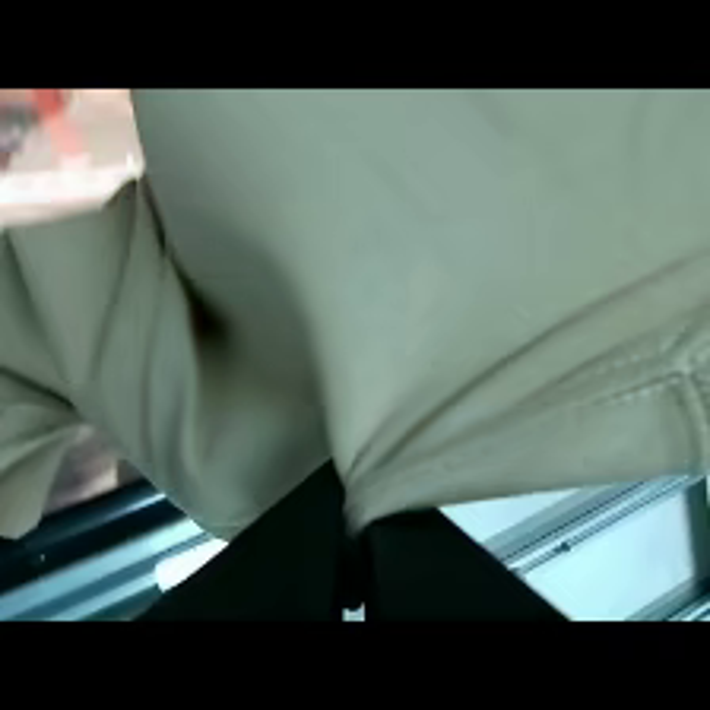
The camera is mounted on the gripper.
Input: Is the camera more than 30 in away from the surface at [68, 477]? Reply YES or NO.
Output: NO
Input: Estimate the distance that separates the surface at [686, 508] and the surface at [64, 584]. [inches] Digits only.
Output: 17
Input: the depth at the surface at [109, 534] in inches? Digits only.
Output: 16
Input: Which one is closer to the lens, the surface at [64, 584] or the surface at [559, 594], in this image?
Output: surface at [64, 584]
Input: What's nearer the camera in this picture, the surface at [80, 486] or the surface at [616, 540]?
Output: surface at [80, 486]
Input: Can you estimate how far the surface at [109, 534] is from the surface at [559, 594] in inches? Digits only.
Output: 12
